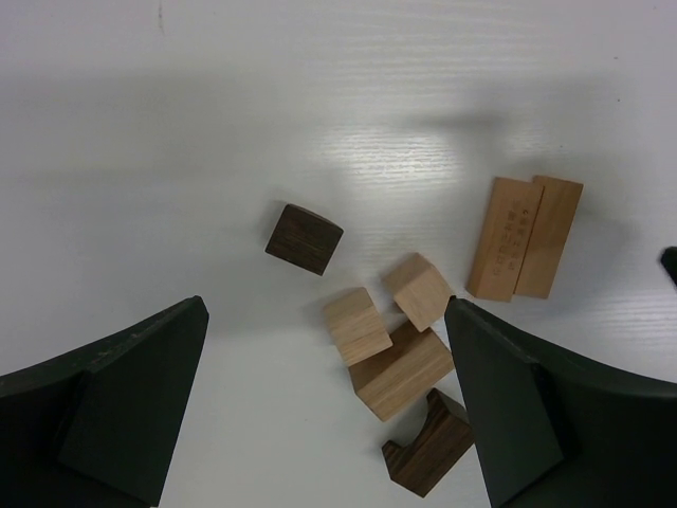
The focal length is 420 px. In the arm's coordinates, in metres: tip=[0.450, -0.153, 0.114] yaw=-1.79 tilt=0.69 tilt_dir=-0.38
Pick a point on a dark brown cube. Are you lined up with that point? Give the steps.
Dark brown cube: pixel (303, 239)
Spot straight below the gripper: (309, 258)
Offset right in the picture ≈ -0.004 m
Offset up in the picture ≈ 0.011 m
Picture right, in the arm's axes = (cos(yaw), sin(yaw)) = (cos(-1.79), sin(-1.79)) = (-0.217, -0.976)
Picture up, in the arm's axes = (-sin(yaw), cos(yaw)) = (0.976, -0.217)
Move = offset right · picture right + offset up · picture up = -0.004 · (-0.217, -0.976) + 0.011 · (0.976, -0.217) = (0.012, 0.002) m
Goal = tip + move = (0.450, -0.153) + (0.012, 0.002) = (0.462, -0.151) m
Length of the move = √(0.012² + 0.002²) = 0.012 m
Lined up (within 0.02 m)? 0.012 < 0.02, so yes
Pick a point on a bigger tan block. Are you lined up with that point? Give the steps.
Bigger tan block: pixel (402, 370)
Spot straight below the gripper: (309, 258)
Offset right in the picture ≈ 0.053 m
Offset up in the picture ≈ -0.067 m
Picture right, in the arm's axes = (cos(yaw), sin(yaw)) = (cos(-1.79), sin(-1.79)) = (-0.217, -0.976)
Picture up, in the arm's axes = (-sin(yaw), cos(yaw)) = (0.976, -0.217)
Move = offset right · picture right + offset up · picture up = 0.053 · (-0.217, -0.976) + (-0.067) · (0.976, -0.217) = (-0.077, -0.037) m
Goal = tip + move = (0.450, -0.153) + (-0.077, -0.037) = (0.373, -0.190) m
Length of the move = √((-0.077)² + (-0.037)²) = 0.085 m
Lined up (within 0.02 m)? 0.085 ≥ 0.02, so no
